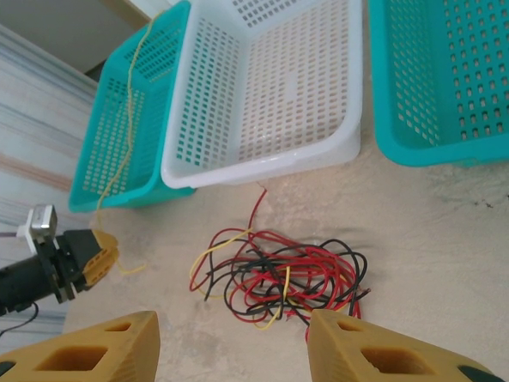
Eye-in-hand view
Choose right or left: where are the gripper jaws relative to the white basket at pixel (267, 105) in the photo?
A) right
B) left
B)

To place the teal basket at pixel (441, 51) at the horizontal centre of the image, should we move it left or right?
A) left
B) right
A)

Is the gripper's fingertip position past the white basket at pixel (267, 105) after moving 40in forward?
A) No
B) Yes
B)

